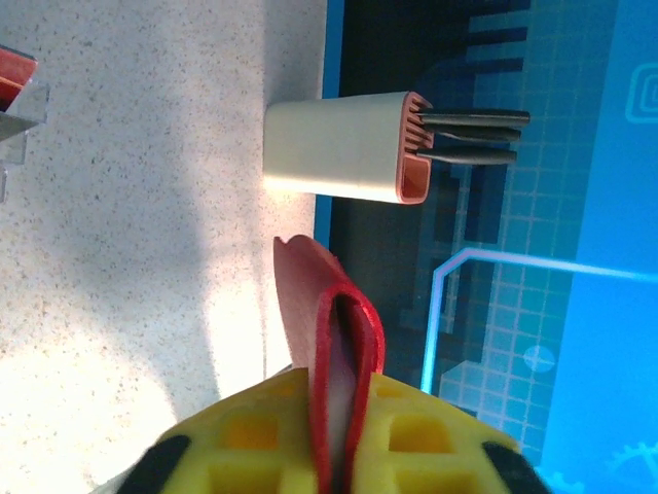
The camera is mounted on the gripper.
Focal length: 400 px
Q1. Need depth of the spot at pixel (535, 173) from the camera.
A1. Around 60.0 cm.

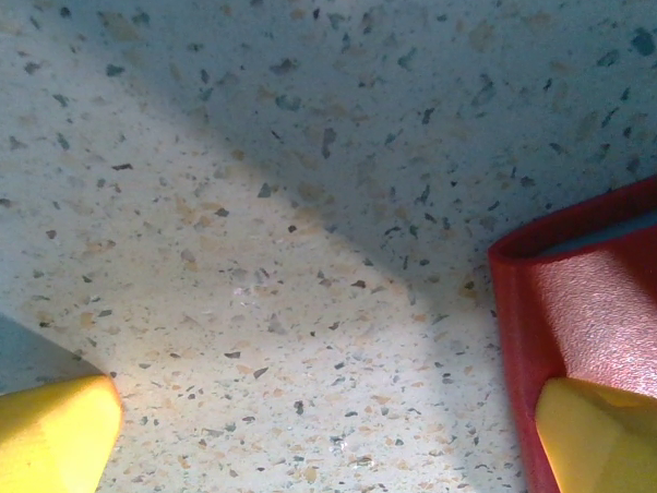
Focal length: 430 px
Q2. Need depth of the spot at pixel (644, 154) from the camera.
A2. Around 7.9 cm.

